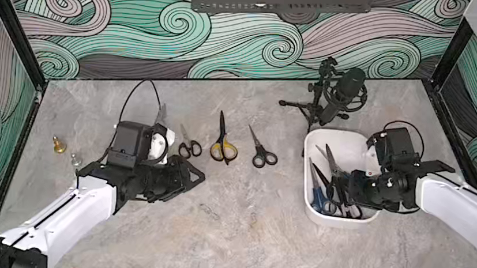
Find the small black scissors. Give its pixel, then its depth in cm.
(187, 147), 108.7 cm
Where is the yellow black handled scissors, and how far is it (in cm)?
(222, 148), 107.0 cm
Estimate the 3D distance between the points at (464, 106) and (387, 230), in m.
0.47
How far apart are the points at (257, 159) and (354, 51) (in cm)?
44.4
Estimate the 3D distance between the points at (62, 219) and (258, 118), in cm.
71.0
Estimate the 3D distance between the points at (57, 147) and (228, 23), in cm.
54.9
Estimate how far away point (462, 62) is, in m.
1.16
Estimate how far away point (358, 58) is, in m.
1.23
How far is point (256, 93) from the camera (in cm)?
121.5
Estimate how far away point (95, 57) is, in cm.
120.3
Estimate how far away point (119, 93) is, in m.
1.21
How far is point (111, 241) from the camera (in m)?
0.92
